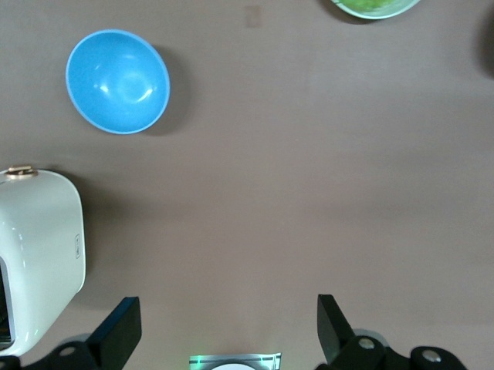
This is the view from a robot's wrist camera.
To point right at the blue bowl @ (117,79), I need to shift 18.5 centimeters to the left and 19.9 centimeters up.
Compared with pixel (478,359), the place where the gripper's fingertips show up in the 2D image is higher.
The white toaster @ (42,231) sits 35.0 centimeters from the gripper's fingertips.
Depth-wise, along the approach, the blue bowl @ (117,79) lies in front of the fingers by 29.4 centimeters.
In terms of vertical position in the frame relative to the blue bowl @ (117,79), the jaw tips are further down.
